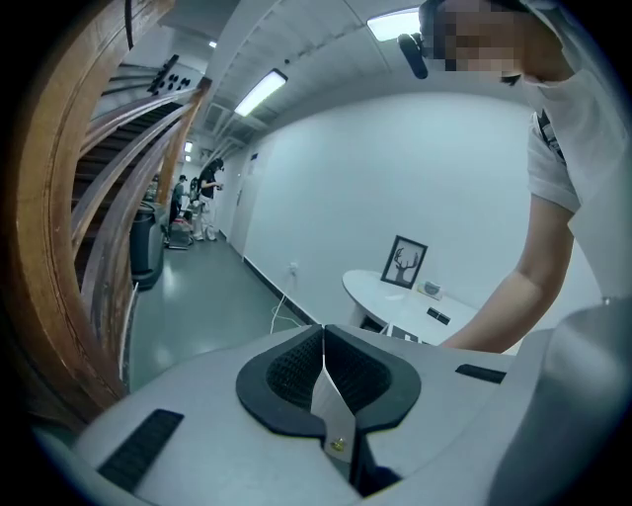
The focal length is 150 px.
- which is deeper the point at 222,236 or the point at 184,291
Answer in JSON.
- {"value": "point at 222,236"}
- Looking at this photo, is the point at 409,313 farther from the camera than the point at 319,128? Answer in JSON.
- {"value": false}
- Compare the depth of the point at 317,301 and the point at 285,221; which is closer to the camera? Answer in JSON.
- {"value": "point at 317,301"}
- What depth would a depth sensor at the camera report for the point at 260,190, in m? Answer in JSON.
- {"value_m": 2.04}
